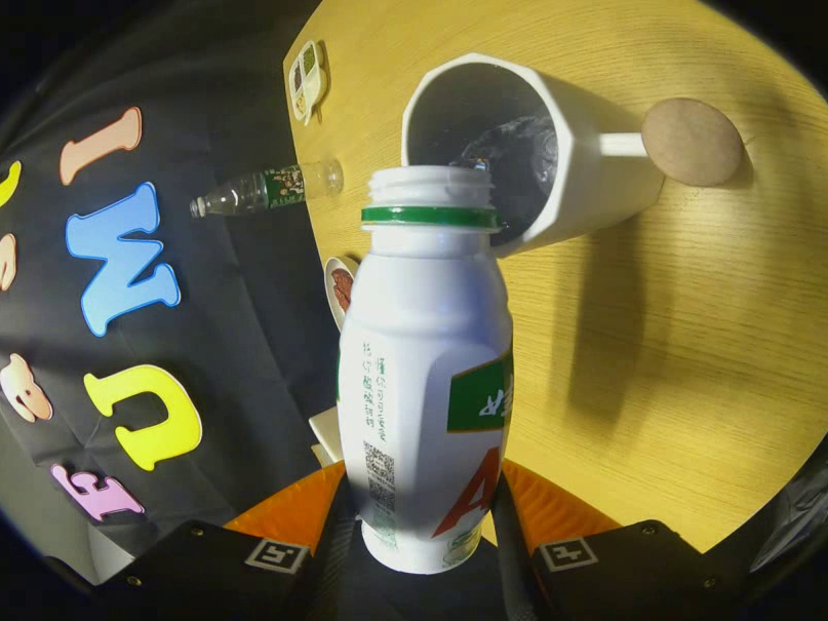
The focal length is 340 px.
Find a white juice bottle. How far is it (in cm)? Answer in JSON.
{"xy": [426, 327], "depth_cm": 8.1}
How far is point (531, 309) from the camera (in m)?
0.27
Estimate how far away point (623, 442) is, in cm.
23.7
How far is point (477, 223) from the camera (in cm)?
8.3
